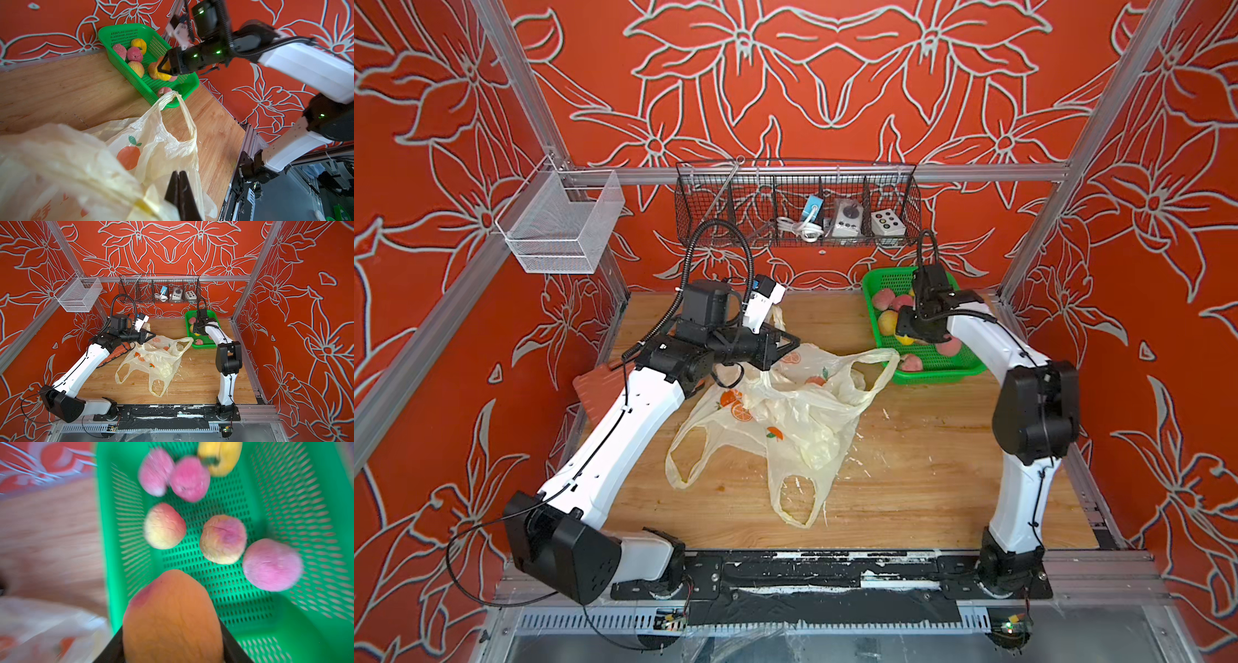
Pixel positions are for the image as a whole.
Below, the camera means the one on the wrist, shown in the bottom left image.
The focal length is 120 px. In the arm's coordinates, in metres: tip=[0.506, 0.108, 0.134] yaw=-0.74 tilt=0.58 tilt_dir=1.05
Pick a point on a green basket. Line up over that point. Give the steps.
Green basket: pixel (287, 614)
Where the gripper would land: (184, 587)
Error right in the image ~ 0.154 m
Error up in the image ~ -0.028 m
Image right, in the arm's axes = (cos(yaw), sin(yaw)) = (cos(-0.74), sin(-0.74)) = (0.738, -0.674)
Image up, in the arm's axes = (-sin(yaw), cos(yaw)) = (0.674, 0.738)
Move = error right * image right + error up * image up = 0.154 * (0.738, -0.674) + (-0.028) * (0.674, 0.738) = (0.095, -0.124) m
Target = tip + move = (0.506, 0.108) + (0.095, -0.124) = (0.601, -0.016) m
Distance to move = sqrt(0.095**2 + (-0.124)**2) = 0.156 m
Already lined up (within 0.02 m)? 0.156 >= 0.02, so no
